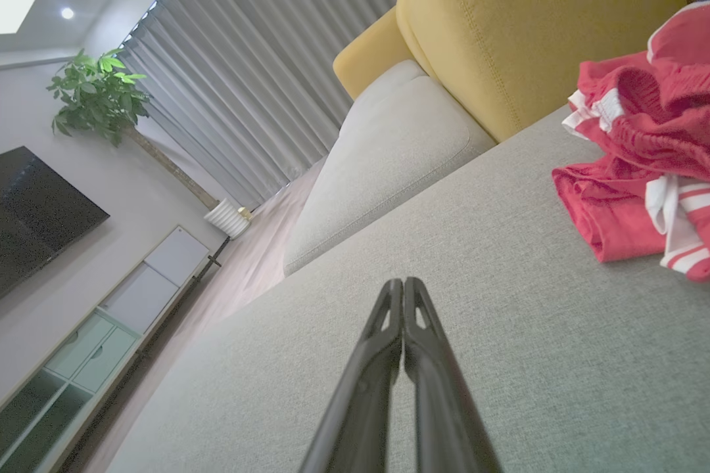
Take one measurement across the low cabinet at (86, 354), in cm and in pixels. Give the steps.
Actual size ≈ 38.3 cm
Endpoints: (66, 336), (116, 380)
Apparent size = √((116 − 66)² + (380 − 336)²) = 67 px
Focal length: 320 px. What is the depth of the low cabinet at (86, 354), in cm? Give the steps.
Distance from the camera = focal length × actual size ÷ apparent size = 320 × 38.3 ÷ 67 = 182.9 cm
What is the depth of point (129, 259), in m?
2.557
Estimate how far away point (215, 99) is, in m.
3.462
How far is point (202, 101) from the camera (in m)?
3.463
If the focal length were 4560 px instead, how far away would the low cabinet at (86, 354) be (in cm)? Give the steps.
Distance from the camera = focal length × actual size ÷ apparent size = 4560 × 38.3 ÷ 67 = 2606.7 cm
